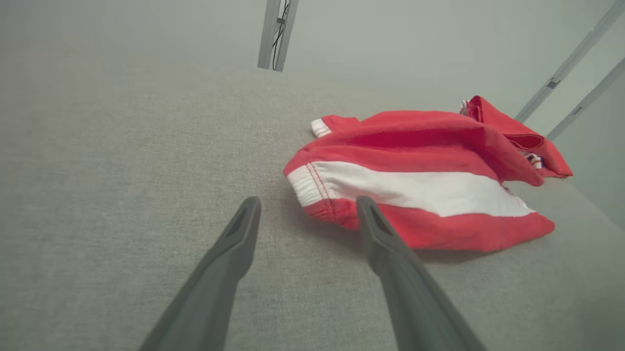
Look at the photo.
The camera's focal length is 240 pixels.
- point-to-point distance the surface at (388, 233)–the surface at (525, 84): 1176 mm
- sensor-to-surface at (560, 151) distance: 866 mm
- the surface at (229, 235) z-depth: 83 mm
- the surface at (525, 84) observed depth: 871 mm
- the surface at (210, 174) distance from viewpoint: 175 mm
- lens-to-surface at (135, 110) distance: 201 mm
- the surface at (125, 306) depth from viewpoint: 112 mm
